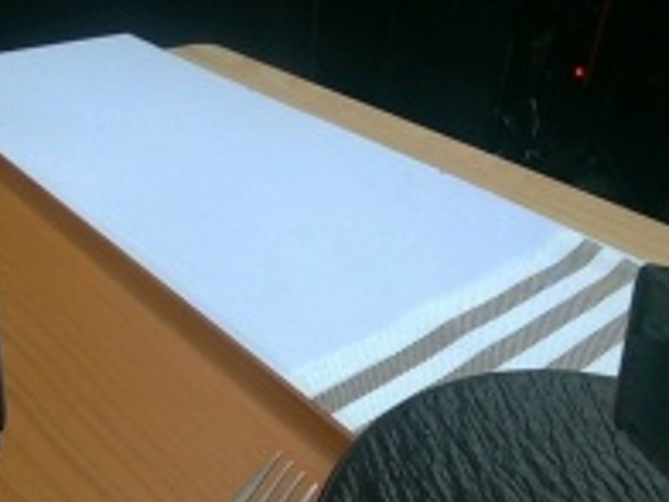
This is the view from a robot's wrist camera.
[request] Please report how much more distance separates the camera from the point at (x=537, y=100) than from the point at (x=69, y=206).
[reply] Something like 152.0 cm.
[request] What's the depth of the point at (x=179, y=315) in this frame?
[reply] 32.0 cm from the camera.
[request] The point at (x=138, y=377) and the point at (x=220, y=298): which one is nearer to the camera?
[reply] The point at (x=138, y=377), it seems.
